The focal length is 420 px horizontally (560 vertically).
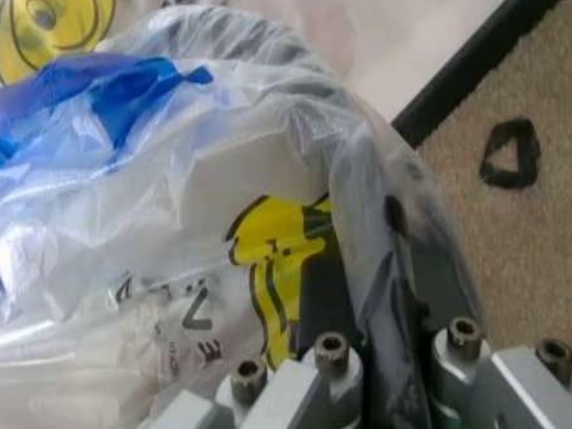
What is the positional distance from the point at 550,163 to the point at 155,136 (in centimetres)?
41.2

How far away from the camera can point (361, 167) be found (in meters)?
0.113

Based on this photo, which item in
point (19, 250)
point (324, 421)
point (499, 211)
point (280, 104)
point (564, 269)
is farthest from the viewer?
point (499, 211)

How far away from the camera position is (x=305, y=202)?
127 mm

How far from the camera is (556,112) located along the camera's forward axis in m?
0.410

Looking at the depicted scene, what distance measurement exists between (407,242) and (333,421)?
0.043 metres

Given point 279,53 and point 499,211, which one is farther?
point 499,211

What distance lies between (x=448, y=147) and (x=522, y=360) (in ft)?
1.467

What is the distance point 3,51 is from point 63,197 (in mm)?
253

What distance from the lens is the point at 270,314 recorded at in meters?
0.136

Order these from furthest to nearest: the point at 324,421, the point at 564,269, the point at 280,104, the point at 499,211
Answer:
the point at 499,211, the point at 564,269, the point at 280,104, the point at 324,421

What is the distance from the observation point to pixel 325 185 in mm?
124

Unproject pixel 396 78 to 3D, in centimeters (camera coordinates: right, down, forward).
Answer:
(12.4, -11.3, 45.9)

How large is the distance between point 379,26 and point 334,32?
5.09 inches

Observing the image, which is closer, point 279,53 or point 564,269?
point 279,53

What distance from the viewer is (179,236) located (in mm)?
133

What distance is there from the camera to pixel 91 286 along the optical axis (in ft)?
0.473

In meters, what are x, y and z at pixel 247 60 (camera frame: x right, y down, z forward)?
(-0.012, -0.036, 0.133)

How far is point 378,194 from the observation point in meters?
0.109

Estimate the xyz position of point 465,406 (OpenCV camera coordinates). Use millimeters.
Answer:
(38, 30, 83)

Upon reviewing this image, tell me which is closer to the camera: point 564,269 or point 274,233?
point 274,233

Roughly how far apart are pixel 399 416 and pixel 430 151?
457mm

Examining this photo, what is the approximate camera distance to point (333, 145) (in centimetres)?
11.9
